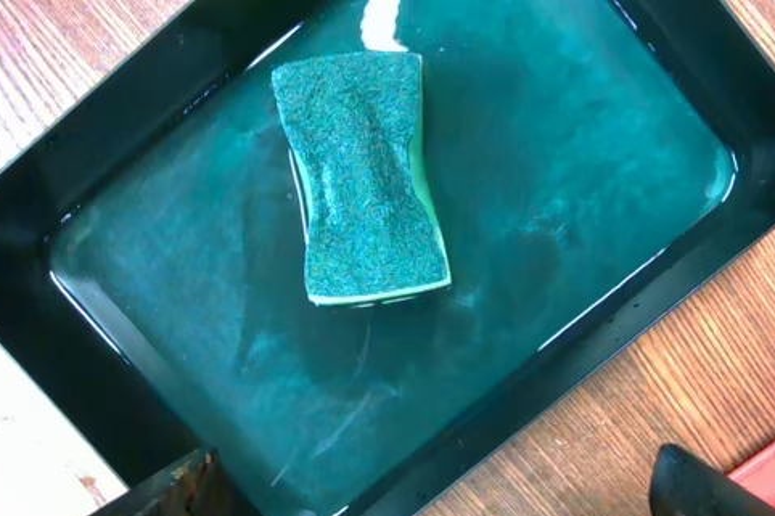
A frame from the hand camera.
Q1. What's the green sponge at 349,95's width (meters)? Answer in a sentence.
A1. My estimate is 0.047 m.

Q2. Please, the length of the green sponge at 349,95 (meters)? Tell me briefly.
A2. 0.090 m, roughly.

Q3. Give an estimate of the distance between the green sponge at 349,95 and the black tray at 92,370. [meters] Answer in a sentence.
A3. I get 0.155 m.

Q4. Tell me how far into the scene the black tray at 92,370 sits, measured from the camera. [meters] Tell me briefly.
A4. Close to 0.216 m.

